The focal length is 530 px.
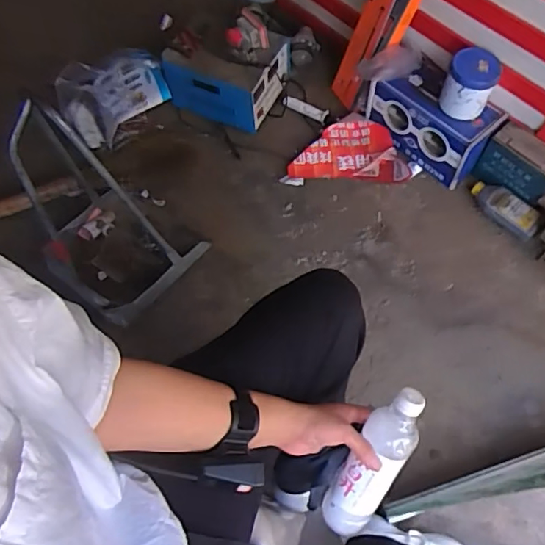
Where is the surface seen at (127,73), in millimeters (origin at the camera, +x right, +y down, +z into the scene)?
(-406, -556, 1462)

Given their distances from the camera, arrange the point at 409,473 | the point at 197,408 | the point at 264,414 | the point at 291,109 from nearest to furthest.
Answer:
1. the point at 197,408
2. the point at 264,414
3. the point at 409,473
4. the point at 291,109

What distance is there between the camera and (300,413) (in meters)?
0.620

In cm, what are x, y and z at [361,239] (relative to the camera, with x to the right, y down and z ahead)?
(23.0, -8.7, 137.0)

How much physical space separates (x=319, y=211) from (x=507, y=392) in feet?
2.060

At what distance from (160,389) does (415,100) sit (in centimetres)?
112.2

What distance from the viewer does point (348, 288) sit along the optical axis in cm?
74.2

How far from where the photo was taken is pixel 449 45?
134.3cm

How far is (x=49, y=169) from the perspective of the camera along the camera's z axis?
4.515ft

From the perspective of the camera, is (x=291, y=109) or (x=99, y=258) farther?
(x=291, y=109)

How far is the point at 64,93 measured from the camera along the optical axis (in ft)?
4.774

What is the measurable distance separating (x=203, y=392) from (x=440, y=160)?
1.059 meters

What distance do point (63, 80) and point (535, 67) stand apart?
1.201 meters

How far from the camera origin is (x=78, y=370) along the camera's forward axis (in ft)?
1.211

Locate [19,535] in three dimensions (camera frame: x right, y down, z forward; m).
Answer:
(-0.125, 0.129, 0.273)

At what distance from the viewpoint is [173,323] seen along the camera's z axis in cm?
130.2

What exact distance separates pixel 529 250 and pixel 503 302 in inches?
6.26

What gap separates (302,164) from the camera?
147.0cm

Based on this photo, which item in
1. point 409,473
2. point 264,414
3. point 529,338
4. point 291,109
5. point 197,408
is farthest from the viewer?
point 291,109

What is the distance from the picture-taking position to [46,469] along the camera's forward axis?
0.306 metres

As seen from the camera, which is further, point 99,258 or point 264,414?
point 99,258

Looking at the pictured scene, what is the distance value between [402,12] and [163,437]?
1.177 meters

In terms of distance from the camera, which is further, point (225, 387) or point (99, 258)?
point (99, 258)
